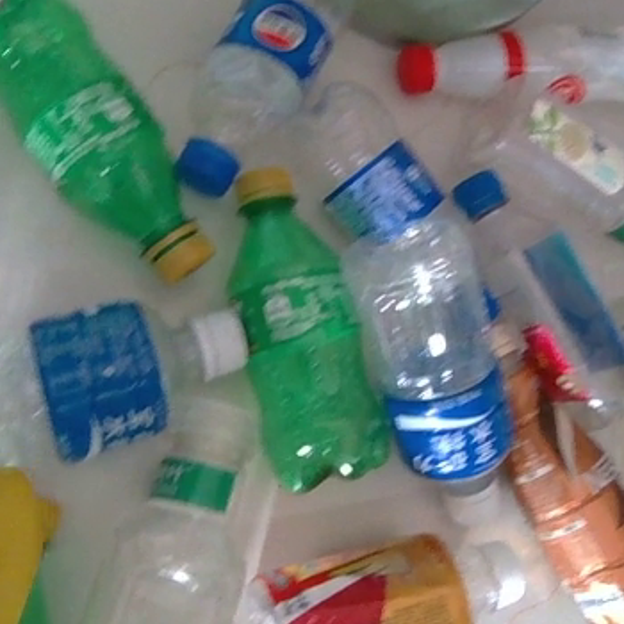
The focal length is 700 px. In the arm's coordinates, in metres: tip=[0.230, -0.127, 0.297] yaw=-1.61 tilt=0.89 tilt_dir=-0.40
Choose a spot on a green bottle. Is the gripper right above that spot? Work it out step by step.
Green bottle: pixel (79, 116)
Spot straight below the gripper: (164, 507)
Error right in the image ≈ -0.057 m
Error up in the image ≈ 0.165 m
Image right, in the arm's axes = (cos(yaw), sin(yaw)) = (cos(-1.61), sin(-1.61)) = (-0.039, -0.999)
Image up, in the arm's axes = (-sin(yaw), cos(yaw)) = (0.999, -0.039)
Move = error right * image right + error up * image up = -0.057 * (-0.039, -0.999) + 0.165 * (0.999, -0.039) = (0.167, 0.051) m
New position = tip + move = (0.230, -0.127) + (0.167, 0.051) = (0.397, -0.076) m
Distance to move = sqrt(0.167^2 + 0.051^2) = 0.175 m
Lined up (within 0.02 m)? 0.175 >= 0.02, so no
